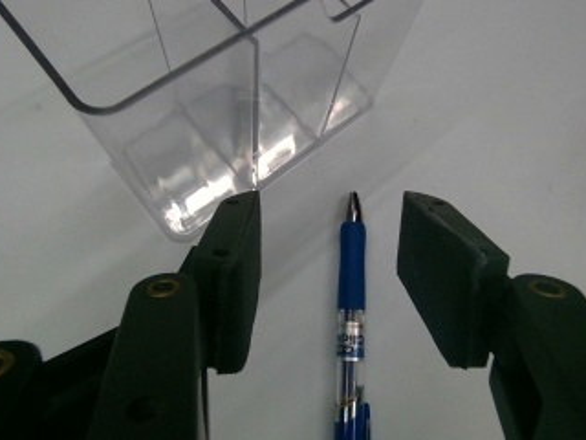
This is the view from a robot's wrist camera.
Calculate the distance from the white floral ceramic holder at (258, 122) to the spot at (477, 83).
Not in this picture.

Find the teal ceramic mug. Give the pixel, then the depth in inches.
No teal ceramic mug in view.

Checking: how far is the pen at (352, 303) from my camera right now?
6.5 inches.

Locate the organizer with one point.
(209, 101)

